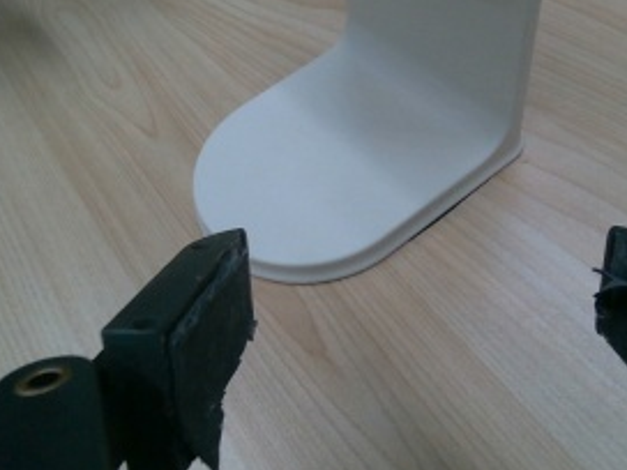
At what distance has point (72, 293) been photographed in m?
0.209

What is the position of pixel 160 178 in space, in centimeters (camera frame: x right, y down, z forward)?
(-6.7, -2.5, 23.5)

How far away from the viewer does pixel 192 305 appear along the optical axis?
3.01 inches

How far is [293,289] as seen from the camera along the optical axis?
18.8cm

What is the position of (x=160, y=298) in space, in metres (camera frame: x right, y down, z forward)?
(-0.022, 0.009, 0.078)

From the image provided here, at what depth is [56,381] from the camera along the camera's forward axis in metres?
0.069

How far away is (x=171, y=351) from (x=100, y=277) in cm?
15.6

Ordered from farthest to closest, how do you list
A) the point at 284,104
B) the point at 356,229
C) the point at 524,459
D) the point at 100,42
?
the point at 100,42, the point at 284,104, the point at 356,229, the point at 524,459

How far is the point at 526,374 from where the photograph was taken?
0.503 feet

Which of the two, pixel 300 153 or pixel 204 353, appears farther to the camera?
pixel 300 153

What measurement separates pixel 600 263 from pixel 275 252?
11.7 centimetres

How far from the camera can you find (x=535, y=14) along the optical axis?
14.9 centimetres

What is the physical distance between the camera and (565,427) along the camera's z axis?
0.467 ft

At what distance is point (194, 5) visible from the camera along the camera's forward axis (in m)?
0.311

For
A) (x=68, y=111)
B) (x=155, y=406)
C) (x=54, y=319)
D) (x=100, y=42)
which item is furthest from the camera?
(x=100, y=42)

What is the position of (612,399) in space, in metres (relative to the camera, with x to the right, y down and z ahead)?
(0.091, 0.051, 0.143)

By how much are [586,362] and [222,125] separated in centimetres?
17.4

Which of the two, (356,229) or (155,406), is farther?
(356,229)

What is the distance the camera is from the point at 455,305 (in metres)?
0.171

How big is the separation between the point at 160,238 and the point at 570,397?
0.164 metres

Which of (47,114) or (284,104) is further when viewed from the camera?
(47,114)

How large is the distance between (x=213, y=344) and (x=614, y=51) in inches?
9.34
